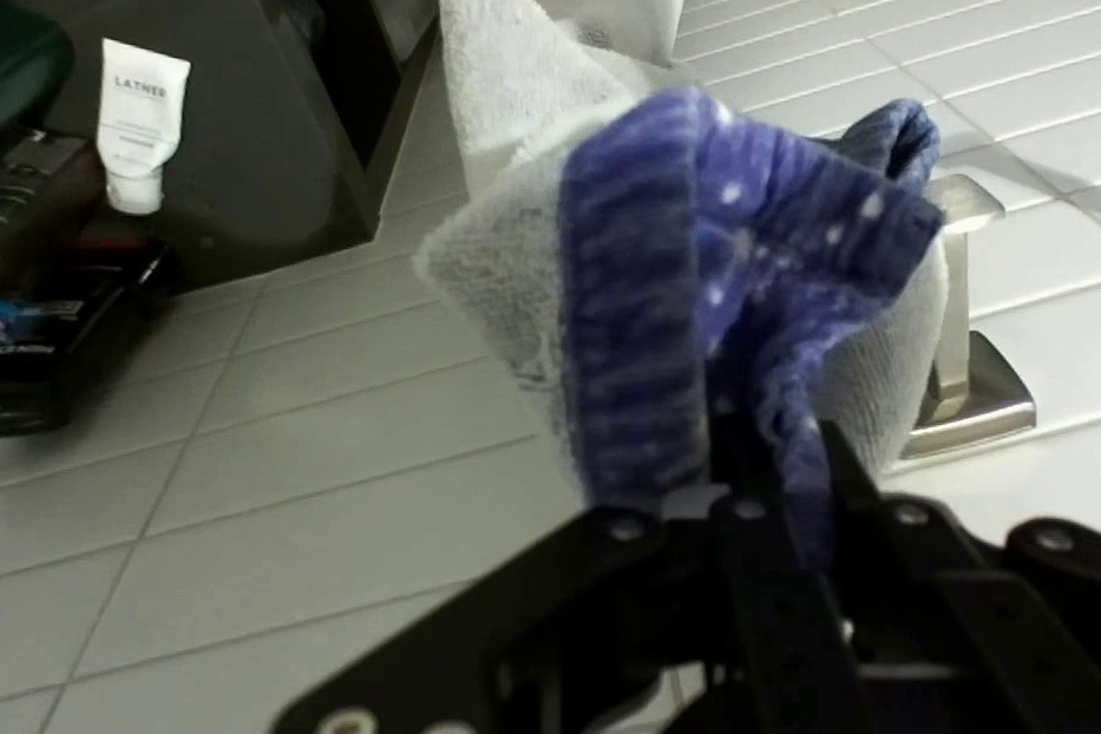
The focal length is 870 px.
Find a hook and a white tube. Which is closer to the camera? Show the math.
Hook: pixel (965, 367), depth ≈ 29.8 cm
White tube: pixel (143, 124), depth ≈ 52.2 cm
Compare the depths: 29.8 < 52.2
Closer: hook
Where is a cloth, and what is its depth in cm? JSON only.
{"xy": [634, 297], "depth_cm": 13.7}
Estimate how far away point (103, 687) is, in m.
0.32
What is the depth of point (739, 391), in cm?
15.1
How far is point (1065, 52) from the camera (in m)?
0.54
